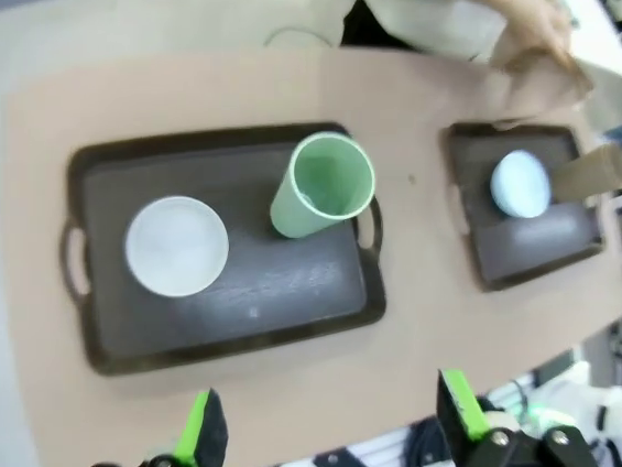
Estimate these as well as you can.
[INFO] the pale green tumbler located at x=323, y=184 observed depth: 47.5 centimetres
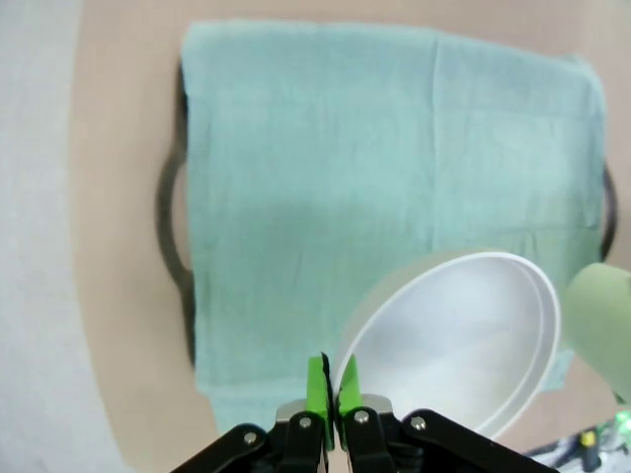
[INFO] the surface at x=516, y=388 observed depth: 17.6 centimetres
